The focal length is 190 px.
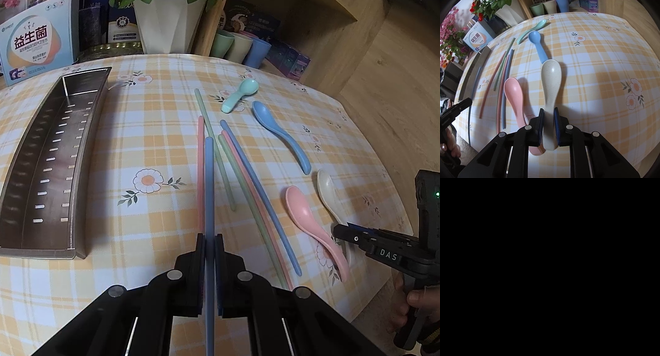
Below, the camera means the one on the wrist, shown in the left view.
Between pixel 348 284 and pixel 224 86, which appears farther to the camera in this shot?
pixel 224 86

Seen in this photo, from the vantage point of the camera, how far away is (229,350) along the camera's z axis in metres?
0.11

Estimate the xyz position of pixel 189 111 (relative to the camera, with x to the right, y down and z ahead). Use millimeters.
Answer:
(-45, -100, 270)

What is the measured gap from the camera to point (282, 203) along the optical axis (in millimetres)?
222

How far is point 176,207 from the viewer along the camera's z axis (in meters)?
0.18

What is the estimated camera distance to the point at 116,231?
0.15 meters

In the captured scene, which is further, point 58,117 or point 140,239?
point 58,117

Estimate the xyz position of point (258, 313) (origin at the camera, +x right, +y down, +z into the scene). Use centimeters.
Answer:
(1.5, 4.9, 5.5)

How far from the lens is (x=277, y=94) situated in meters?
0.42

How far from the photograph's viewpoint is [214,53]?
0.42m

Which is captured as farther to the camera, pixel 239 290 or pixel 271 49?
pixel 271 49

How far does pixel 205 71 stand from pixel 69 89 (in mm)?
281

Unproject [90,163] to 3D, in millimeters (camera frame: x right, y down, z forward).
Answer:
(-142, -19, 175)

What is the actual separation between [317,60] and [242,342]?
30.89 inches

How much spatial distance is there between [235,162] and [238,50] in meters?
0.41

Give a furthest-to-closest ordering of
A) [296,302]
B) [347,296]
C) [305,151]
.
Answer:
[305,151]
[347,296]
[296,302]

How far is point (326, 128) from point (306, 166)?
0.22 metres

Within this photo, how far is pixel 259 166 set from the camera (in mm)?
245

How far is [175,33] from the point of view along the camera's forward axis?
0.33 meters

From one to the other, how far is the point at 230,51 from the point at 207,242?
0.53 m

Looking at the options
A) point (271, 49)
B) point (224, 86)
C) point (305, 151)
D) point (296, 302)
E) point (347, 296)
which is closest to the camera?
point (296, 302)

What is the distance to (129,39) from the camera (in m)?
0.48

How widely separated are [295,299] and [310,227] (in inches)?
6.21
